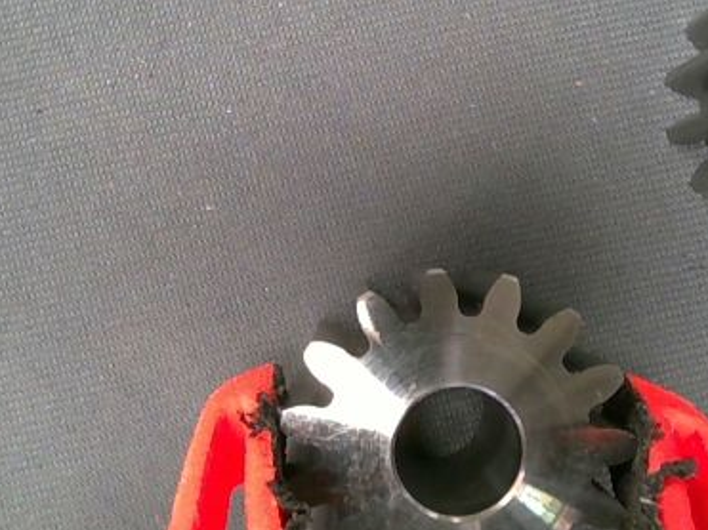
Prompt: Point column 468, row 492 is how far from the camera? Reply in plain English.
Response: Relative to the camera, point column 468, row 492 sits at a depth of 8.5 centimetres.

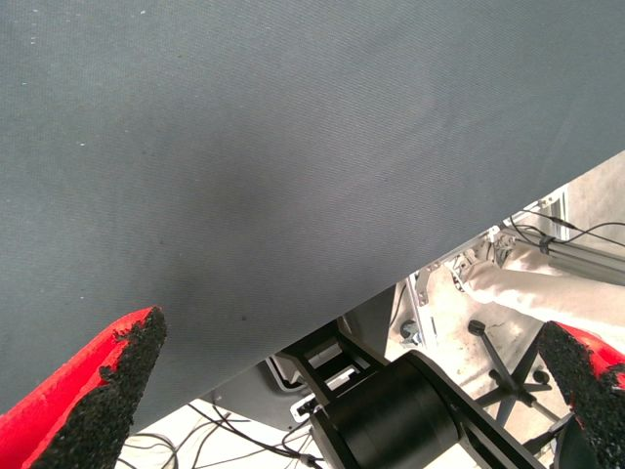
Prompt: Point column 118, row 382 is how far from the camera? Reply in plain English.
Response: Relative to the camera, point column 118, row 382 sits at a depth of 7.3 centimetres.

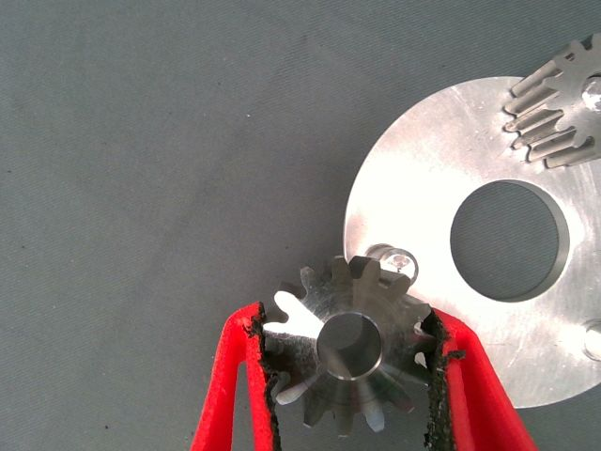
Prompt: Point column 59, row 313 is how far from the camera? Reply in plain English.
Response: Relative to the camera, point column 59, row 313 sits at a depth of 14.9 centimetres.

